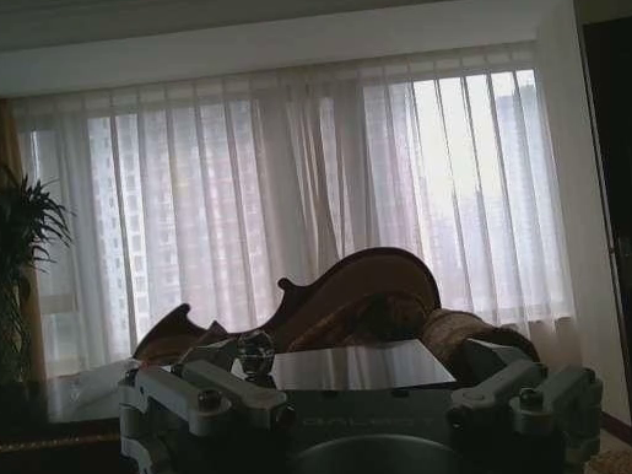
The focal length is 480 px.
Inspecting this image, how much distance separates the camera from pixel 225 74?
10.504 feet

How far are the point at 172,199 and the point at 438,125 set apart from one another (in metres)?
1.827

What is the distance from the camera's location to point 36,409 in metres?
1.029

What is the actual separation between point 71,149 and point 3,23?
100.8 cm

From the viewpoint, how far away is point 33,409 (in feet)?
3.386

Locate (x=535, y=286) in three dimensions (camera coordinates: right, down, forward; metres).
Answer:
(1.435, 0.325, 3.081)

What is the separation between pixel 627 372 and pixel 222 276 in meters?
2.304

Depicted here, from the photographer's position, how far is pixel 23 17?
7.629 ft

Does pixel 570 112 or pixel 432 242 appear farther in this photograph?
pixel 432 242

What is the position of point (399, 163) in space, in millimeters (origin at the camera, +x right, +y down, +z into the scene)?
(554, -485, 3167)

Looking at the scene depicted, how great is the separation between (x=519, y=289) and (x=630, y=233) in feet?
3.463

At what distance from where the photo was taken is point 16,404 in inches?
42.79

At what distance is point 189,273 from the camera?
10.373 ft

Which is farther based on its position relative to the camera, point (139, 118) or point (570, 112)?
point (139, 118)

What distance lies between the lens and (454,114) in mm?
3155

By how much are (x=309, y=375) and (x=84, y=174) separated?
2737mm

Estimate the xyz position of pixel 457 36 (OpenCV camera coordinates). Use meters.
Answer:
(0.826, -1.177, 2.772)

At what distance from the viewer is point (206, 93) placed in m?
3.203

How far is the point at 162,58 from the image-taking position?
2.660 meters

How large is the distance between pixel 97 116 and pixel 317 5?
1.766 m
